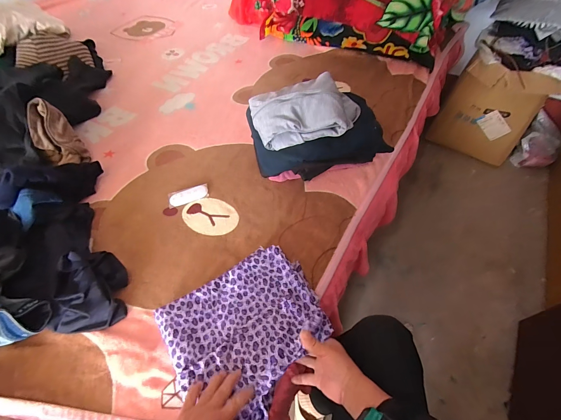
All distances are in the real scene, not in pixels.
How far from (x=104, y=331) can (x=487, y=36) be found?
146.4 centimetres

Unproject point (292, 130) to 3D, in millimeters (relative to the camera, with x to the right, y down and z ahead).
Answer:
(26, -171, 592)

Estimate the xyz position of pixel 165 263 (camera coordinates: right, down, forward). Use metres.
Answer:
(-0.246, 0.115, 0.593)

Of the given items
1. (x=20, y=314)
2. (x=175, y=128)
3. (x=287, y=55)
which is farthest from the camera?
(x=287, y=55)

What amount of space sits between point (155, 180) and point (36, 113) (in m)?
0.355

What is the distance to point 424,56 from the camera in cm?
94.5

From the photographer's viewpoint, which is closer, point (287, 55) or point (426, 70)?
point (426, 70)

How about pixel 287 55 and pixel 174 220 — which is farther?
pixel 287 55

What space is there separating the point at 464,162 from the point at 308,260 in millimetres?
1015

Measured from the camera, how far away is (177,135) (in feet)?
2.761

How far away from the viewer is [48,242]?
0.593 meters

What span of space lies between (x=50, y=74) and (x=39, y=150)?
27.9cm

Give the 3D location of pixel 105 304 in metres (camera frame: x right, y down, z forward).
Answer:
(-0.329, 0.178, 0.519)

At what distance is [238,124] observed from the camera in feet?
2.835

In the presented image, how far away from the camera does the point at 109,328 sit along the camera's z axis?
51.3 cm

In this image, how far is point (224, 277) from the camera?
1.781 feet

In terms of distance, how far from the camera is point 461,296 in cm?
88.6

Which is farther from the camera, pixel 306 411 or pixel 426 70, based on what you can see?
pixel 426 70

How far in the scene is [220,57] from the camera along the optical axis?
108.3cm

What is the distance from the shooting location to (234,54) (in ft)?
3.565

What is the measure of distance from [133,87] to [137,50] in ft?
0.909

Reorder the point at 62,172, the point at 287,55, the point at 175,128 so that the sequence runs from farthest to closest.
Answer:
the point at 287,55 > the point at 175,128 > the point at 62,172

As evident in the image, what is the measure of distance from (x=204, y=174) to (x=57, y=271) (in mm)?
377
